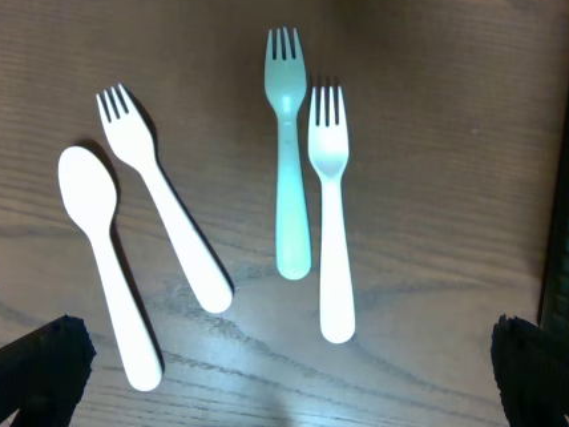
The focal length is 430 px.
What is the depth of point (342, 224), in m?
0.28
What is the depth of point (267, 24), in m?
0.28
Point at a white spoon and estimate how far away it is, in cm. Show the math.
Pixel: (87, 186)
Edge pixels: (71, 146), (158, 382)
Apparent size = sqrt((158 - 71)^2 + (382 - 146)^2) = 252 px
Real size: about 16.0 cm
Depth = focal length * real size / apparent size = 430 * 16.0 / 252 = 27.3 cm
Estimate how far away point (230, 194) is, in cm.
27.9
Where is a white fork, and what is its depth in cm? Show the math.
Pixel: (125, 127)
Edge pixels: (105, 90), (221, 311)
Apparent size = sqrt((221 - 105)^2 + (311 - 90)^2) = 250 px
Real size: about 16.0 cm
Depth = focal length * real size / apparent size = 430 * 16.0 / 250 = 27.5 cm
